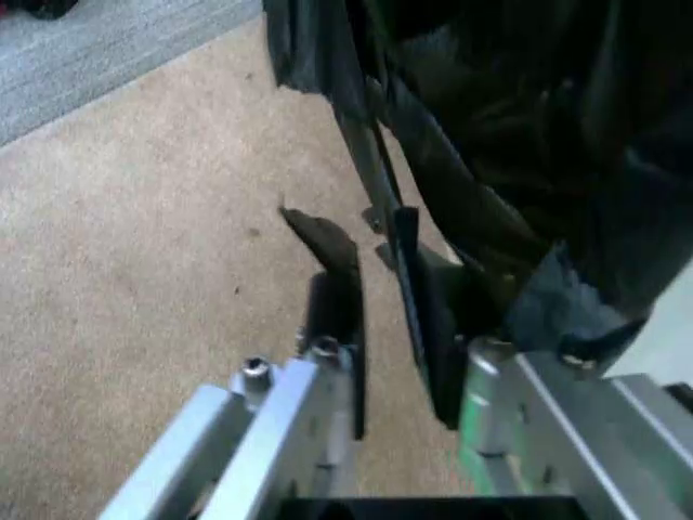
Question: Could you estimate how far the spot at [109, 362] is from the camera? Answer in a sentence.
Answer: The range from the camera to the spot at [109, 362] is 43.5 cm.

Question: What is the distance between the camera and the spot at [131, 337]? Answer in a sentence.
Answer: The estimated depth of the spot at [131, 337] from the camera is 45.3 cm.

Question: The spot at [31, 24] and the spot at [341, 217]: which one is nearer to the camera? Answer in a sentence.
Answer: In this photo, of the spot at [31, 24] and the spot at [341, 217], the one closer to the camera is the spot at [341, 217].

